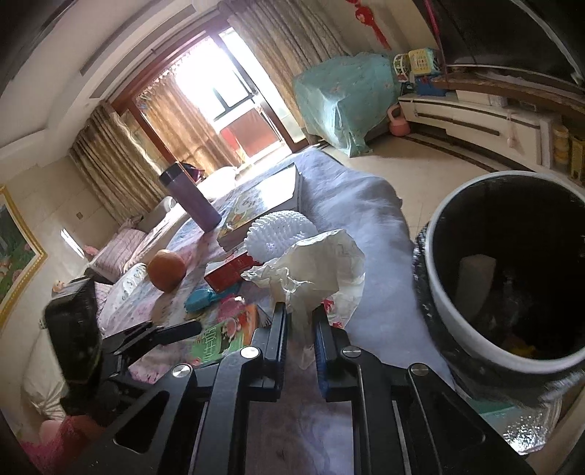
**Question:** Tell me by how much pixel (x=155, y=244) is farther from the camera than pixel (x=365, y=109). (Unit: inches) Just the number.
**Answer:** 8.8

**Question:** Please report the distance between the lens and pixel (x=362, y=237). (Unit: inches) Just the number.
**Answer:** 9.3

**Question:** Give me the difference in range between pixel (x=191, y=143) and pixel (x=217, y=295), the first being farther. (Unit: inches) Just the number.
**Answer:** 111.0

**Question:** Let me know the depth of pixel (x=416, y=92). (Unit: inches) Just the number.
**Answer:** 45.4

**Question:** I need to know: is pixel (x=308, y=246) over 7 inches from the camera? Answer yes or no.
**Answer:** no

